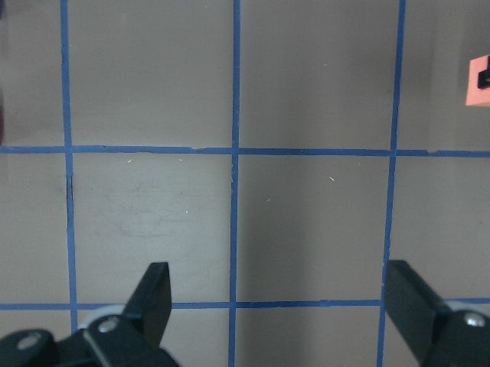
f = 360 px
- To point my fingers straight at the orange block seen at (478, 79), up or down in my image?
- Up.
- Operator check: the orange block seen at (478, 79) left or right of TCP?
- Right.
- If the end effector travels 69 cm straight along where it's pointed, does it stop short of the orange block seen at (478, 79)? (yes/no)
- No.
